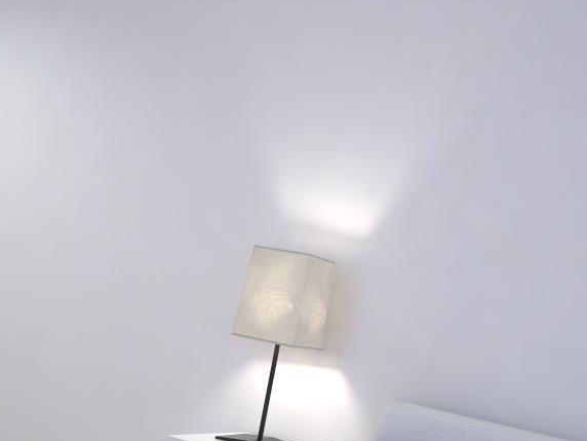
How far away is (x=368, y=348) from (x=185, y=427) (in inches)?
28.8

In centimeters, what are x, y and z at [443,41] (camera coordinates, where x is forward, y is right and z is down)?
(280, 46, -54)

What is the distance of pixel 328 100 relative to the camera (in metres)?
2.98

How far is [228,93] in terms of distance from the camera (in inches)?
126

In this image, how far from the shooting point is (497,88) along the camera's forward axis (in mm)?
2678

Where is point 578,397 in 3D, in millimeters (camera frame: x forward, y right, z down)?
(2391, 767, 475)

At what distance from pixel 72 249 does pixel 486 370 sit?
168 centimetres

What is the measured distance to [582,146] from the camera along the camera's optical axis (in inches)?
99.0

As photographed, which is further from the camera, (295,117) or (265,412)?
(295,117)

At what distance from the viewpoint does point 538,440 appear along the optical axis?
227cm

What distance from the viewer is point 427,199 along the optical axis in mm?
2730

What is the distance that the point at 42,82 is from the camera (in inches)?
145

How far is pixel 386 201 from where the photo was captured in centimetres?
280

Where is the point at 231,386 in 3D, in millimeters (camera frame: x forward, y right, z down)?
(2973, -204, 544)

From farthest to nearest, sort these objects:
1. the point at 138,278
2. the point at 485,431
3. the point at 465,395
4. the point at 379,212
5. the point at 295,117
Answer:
the point at 138,278 → the point at 295,117 → the point at 379,212 → the point at 465,395 → the point at 485,431

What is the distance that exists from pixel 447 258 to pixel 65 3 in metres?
1.96

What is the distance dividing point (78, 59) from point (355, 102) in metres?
1.26

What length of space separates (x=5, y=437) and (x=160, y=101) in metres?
1.40

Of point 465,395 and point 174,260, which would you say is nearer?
point 465,395

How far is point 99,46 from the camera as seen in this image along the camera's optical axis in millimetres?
3560

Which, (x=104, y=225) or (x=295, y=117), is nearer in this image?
(x=295, y=117)

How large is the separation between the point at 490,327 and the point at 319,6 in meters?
1.22

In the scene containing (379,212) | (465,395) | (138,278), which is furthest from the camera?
(138,278)
